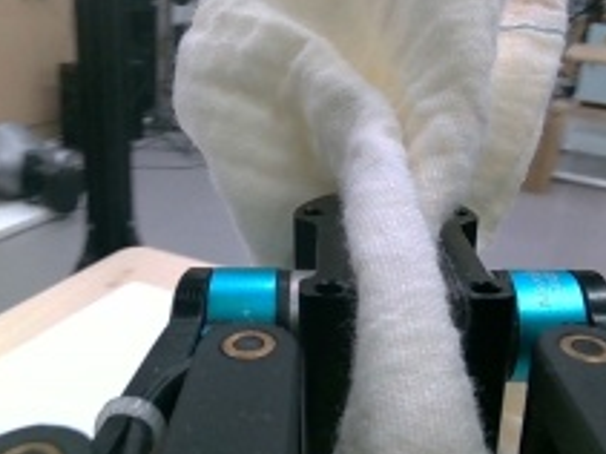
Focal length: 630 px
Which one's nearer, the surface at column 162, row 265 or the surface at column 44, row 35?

the surface at column 162, row 265

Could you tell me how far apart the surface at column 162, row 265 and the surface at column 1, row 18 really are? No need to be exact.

2.7 meters

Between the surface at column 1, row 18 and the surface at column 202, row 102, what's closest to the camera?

the surface at column 202, row 102

